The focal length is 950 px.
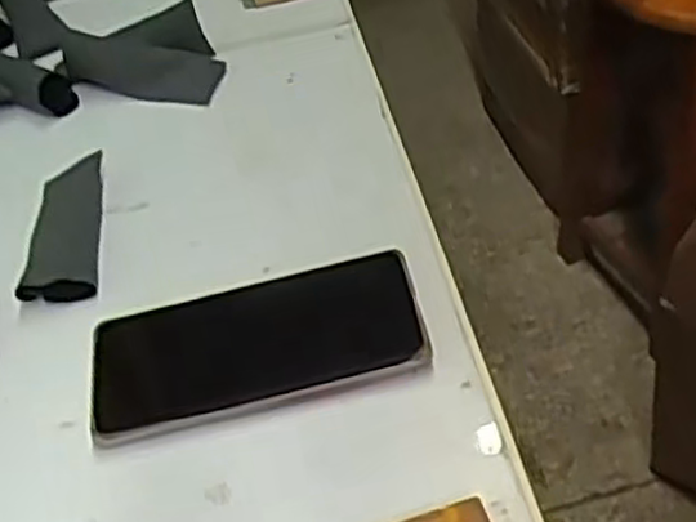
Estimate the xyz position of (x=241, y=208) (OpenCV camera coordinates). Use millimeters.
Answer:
(-61, -31, 552)

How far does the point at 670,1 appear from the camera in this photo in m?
1.013

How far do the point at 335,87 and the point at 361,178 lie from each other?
0.092 metres

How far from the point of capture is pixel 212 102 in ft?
2.110

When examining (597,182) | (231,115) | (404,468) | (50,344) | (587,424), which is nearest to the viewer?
(404,468)

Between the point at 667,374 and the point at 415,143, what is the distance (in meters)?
0.766

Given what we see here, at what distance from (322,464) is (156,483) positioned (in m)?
0.074

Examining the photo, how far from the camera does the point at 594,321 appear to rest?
1413mm

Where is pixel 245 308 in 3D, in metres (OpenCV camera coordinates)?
(-0.053, 0.024, 0.499)

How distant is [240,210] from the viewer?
0.550m

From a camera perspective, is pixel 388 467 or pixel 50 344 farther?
pixel 50 344

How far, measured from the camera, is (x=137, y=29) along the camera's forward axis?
0.660 meters

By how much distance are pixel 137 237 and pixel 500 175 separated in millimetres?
1138

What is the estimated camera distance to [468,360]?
455 millimetres

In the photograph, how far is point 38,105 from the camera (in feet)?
2.142

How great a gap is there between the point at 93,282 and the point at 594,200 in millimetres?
1131

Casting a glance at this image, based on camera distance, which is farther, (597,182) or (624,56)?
(597,182)

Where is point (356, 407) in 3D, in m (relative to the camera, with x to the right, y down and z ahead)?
(0.004, 0.069, 0.448)

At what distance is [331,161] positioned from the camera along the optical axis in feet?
1.927

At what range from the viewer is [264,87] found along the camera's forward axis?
2.106ft

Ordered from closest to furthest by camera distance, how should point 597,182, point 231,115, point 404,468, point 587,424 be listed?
point 404,468
point 231,115
point 587,424
point 597,182

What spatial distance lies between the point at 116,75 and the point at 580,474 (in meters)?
0.862
